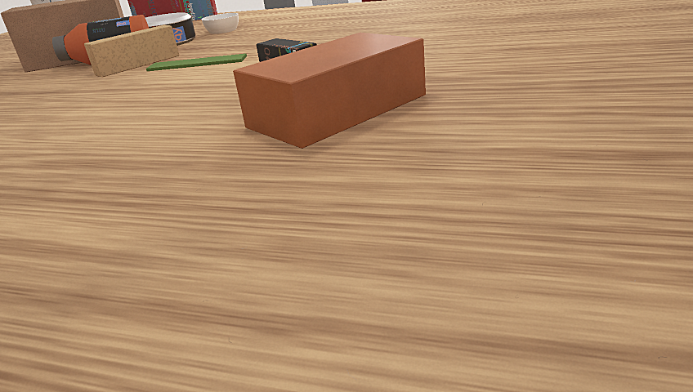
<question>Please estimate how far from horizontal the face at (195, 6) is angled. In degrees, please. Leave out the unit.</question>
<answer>90</answer>
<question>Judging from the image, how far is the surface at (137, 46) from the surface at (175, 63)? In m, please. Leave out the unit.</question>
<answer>0.056</answer>
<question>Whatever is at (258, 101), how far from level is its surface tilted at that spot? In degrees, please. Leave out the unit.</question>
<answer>90</answer>
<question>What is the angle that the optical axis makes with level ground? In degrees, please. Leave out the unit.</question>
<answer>28</answer>
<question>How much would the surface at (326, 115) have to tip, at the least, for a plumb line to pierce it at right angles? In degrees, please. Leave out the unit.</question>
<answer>90</answer>
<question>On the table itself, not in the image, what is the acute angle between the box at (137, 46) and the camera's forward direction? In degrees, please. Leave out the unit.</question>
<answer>48</answer>
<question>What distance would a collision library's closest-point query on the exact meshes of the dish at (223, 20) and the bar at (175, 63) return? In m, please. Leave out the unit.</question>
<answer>0.168</answer>
